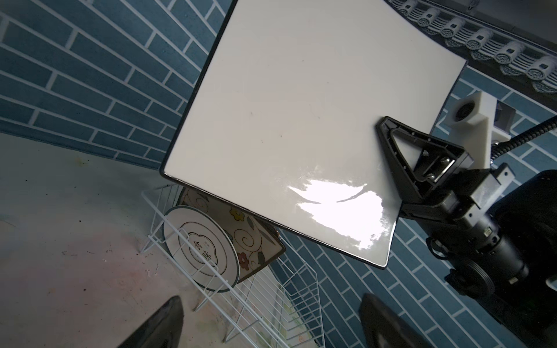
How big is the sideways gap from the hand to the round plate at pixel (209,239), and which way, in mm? left by 108
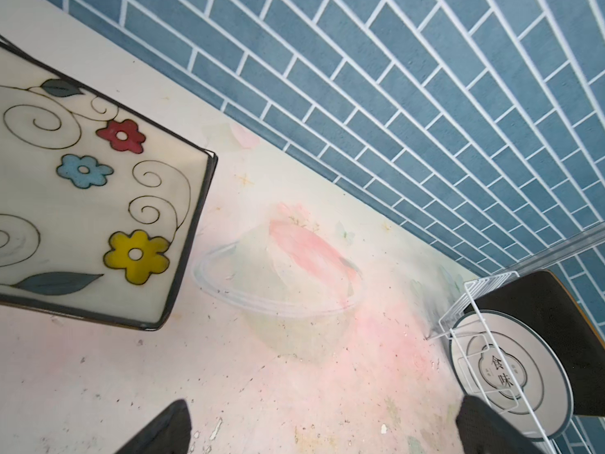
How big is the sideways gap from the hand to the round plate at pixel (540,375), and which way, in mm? right by 303
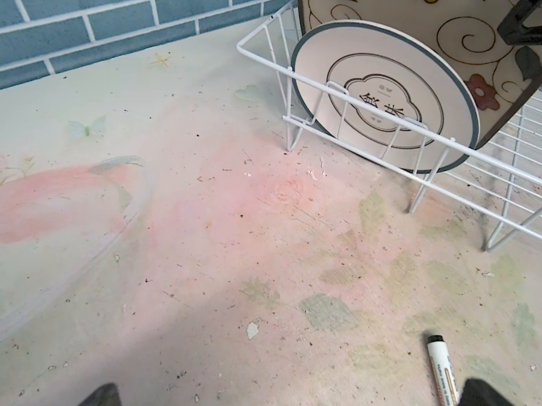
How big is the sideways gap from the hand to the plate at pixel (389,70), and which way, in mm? right by 87
